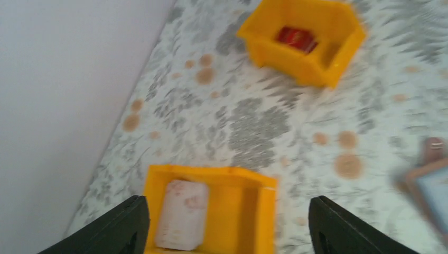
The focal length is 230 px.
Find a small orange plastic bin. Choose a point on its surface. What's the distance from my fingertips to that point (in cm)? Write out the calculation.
Where the fingertips would meet: pixel (229, 209), depth ≈ 9.5 cm
Small orange plastic bin: pixel (324, 17), depth ≈ 38.6 cm
Forward = object depth − fingertip depth = 38.6 − 9.5 = 29.1 cm
Right of the fingertips ≈ 16.7 cm
Down from the fingertips ≈ -22.0 cm
Straight-line distance = √(forward² + right² + down²) = √(29.1² + 16.7² + (-22.0)²) = 40.1 cm
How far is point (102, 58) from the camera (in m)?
0.427
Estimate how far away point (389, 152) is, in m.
0.326
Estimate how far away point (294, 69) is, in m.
0.381
